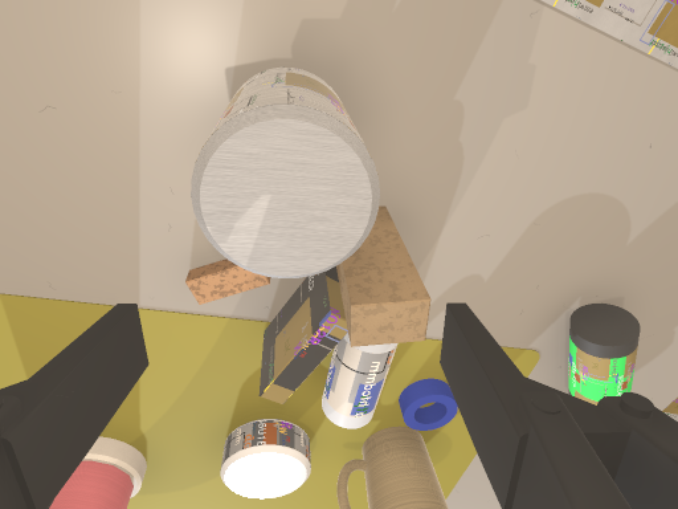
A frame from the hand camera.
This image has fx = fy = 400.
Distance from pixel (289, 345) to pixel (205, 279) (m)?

approximately 0.074 meters

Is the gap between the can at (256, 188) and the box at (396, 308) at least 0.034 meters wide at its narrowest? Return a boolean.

false

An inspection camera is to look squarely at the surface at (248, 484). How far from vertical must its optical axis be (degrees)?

approximately 0 degrees

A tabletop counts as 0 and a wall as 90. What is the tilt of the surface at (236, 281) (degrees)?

approximately 0 degrees

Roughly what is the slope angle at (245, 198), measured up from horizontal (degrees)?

approximately 0 degrees

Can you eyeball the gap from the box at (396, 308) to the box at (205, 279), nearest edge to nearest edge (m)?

approximately 0.051 meters

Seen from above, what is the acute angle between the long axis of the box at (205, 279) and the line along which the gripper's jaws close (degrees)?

approximately 16 degrees

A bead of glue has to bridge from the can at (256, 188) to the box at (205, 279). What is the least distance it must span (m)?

approximately 0.049 meters

